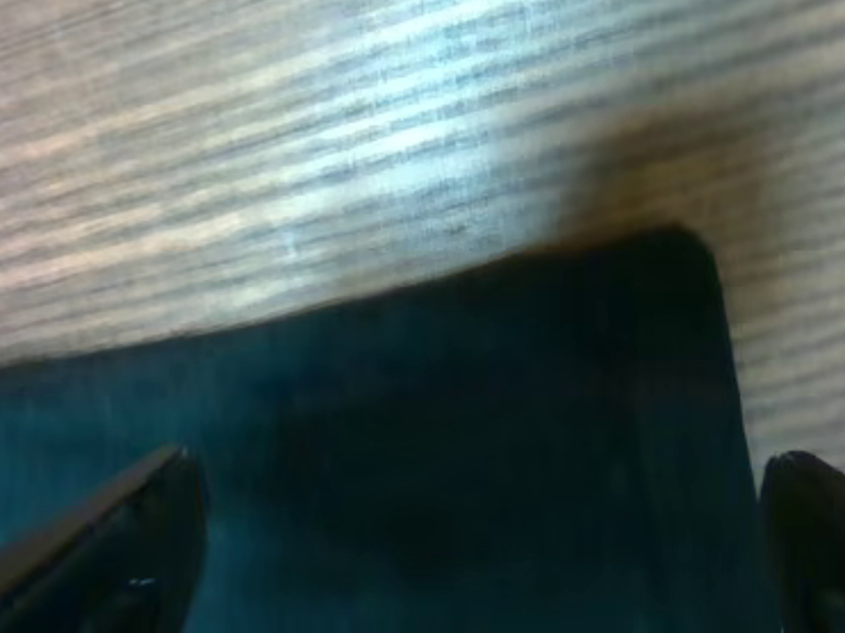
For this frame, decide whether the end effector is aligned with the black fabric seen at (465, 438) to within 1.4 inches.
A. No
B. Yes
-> B
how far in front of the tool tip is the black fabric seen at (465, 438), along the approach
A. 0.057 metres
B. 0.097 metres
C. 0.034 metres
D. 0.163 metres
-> C
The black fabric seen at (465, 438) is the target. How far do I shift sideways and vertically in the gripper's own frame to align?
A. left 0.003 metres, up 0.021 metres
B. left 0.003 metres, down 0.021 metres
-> B
